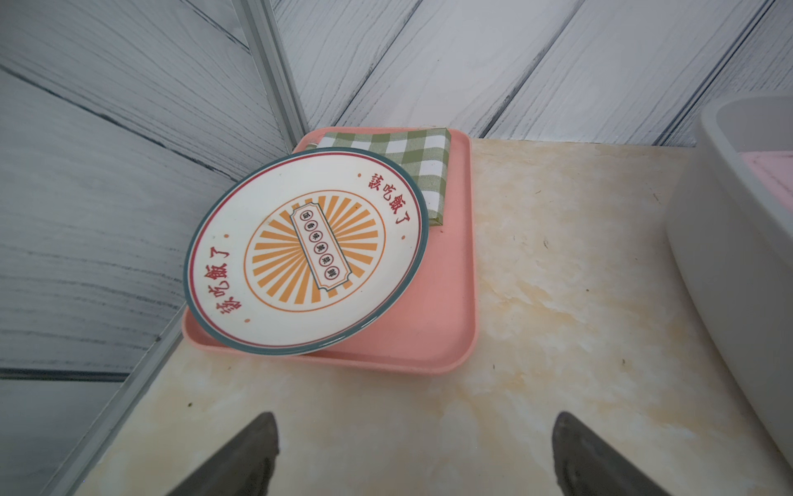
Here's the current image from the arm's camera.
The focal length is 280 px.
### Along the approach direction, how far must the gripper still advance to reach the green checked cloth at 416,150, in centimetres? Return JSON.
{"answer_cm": 28.1}

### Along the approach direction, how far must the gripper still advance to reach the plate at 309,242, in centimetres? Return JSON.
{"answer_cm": 16.4}

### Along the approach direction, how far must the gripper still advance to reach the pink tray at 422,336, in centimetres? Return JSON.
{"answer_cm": 9.3}

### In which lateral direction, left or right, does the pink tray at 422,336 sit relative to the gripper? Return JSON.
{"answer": "right"}

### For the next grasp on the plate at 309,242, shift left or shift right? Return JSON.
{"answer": "left"}

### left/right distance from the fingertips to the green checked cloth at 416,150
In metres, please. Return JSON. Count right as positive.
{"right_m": 0.015}

